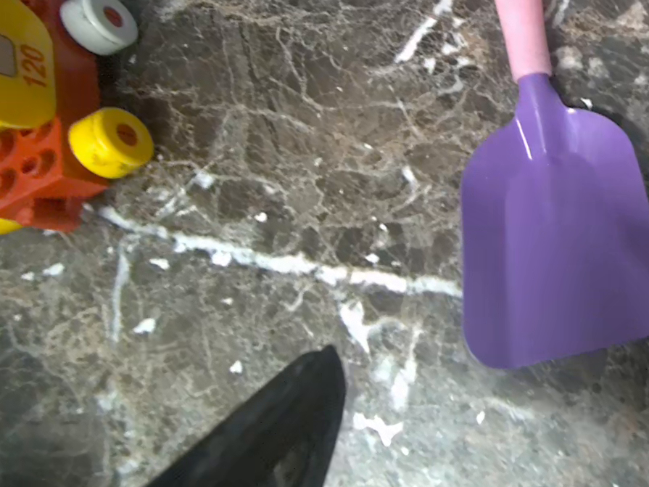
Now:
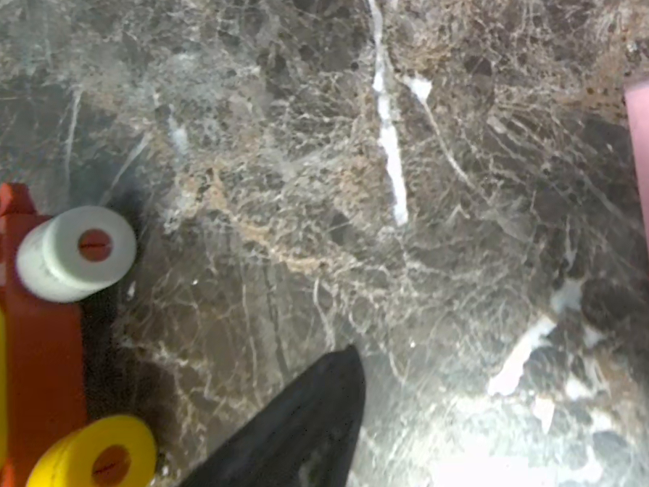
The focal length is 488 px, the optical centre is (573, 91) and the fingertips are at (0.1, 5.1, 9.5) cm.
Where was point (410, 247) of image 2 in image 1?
out of view
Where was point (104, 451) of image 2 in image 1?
[122, 124]
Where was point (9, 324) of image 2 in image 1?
[55, 47]
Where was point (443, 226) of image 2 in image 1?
out of view
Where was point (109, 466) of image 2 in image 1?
[126, 133]
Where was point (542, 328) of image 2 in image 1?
[428, 24]
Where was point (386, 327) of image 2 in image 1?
[328, 43]
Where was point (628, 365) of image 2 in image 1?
[478, 32]
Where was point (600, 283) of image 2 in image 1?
out of view
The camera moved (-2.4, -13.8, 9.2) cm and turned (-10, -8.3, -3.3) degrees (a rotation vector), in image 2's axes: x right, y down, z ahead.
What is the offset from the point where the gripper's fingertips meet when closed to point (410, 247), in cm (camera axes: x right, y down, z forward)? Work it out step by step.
In image 1: out of view, so can't triangulate
Depth by eye ≈ 15.4 cm
Right of the camera ≈ -5.2 cm
Down from the camera ≈ 4.6 cm
Offset = (right, down, depth) - fingertips = (-5.2, 4.6, 15.4) - (0.1, 5.1, 9.5) = (-5.3, -0.5, 5.9) cm
Between the fingers? no
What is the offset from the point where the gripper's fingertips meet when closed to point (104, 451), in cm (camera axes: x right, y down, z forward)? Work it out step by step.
In image 1: (122, 124)
Lens distortion: small
With the camera's turn undone = (122, 124) rotated by (10, 8.3, 3.3) degrees = (237, 18)
Shift in y = 18 - 451 = -433 px
Pixels from centre = 18 - 91 = -73 px
Depth = (focal length * move down - pixels from centre * move ahead) / shift = (488 * (-13.8) - (-73) * 9.2) / (-433) = (-6734.4 - (-671.6)) / (-433) = -6062.8 / (-433) = 14.0 cm
Right of the camera ≈ -13.5 cm
Down from the camera ≈ 9.6 cm
Offset = (right, down, depth) - fingertips = (-13.5, 9.6, 14.0) - (0.1, 5.1, 9.5) = (-13.6, 4.5, 4.5) cm
Between the fingers? no
